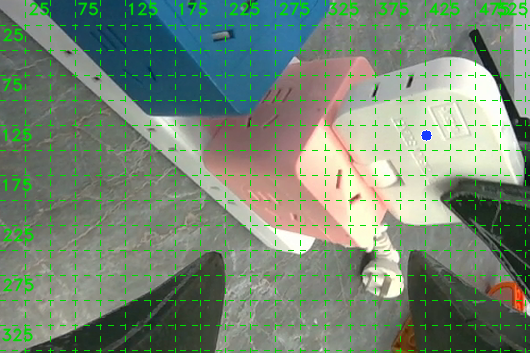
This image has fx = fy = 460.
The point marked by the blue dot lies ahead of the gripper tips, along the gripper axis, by 3.5 centimetres.
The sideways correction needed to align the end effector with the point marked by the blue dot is 3.8 centimetres right.
